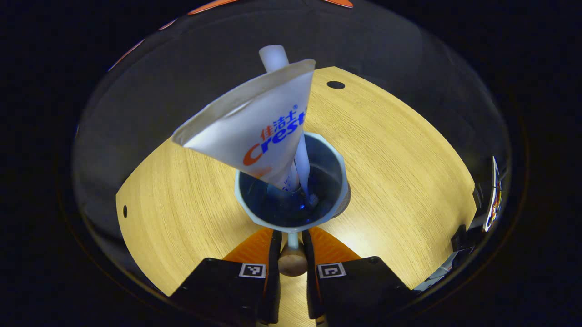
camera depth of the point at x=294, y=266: 0.07 metres
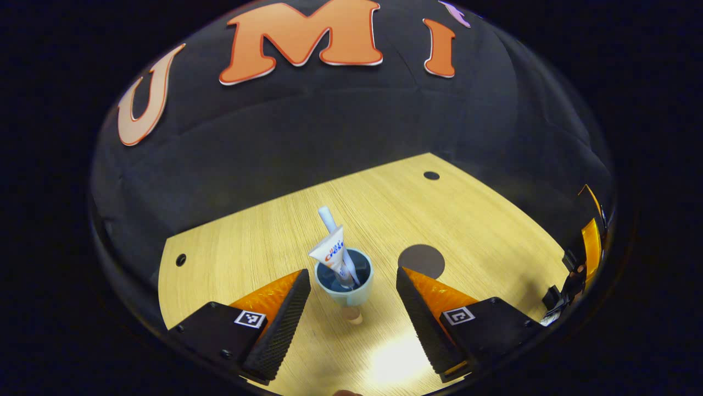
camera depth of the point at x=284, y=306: 0.08 metres
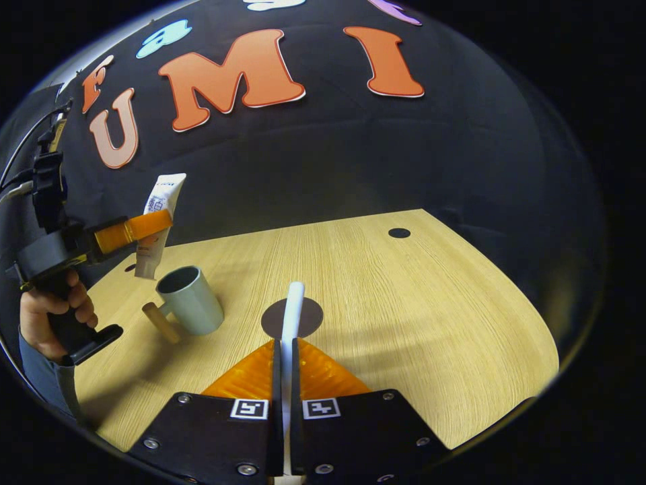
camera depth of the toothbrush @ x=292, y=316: 0.14 metres
